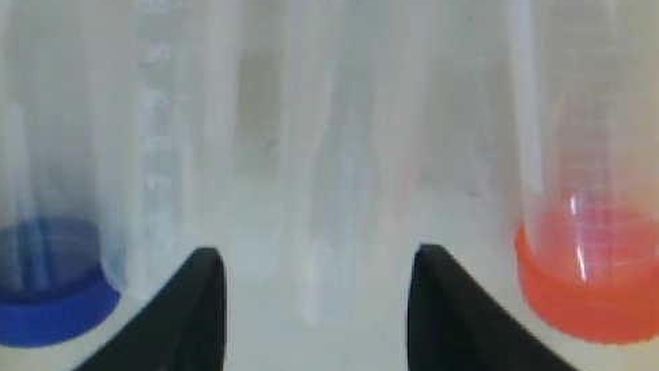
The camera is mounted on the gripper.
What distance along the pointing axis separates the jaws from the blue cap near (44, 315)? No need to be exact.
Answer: 27 mm
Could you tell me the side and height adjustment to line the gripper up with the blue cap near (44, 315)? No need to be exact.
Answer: left: 62 mm, down: 23 mm
